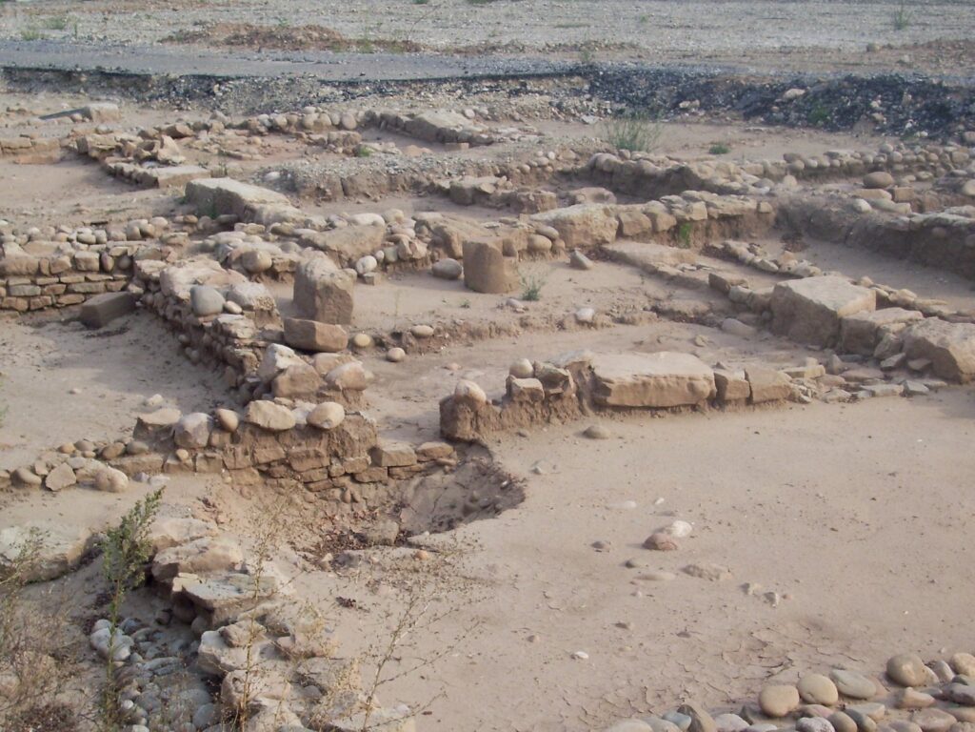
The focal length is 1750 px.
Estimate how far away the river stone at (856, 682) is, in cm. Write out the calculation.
Endpoints: (829, 676), (877, 686)
True span ≈ 22.2 cm
Apparent span = sqrt((877 - 829)^2 + (686 - 676)^2) = 49 px
Distance from the camera = focal length * true span / apparent span = 1750 * 22.2 / 49 = 792.9 cm
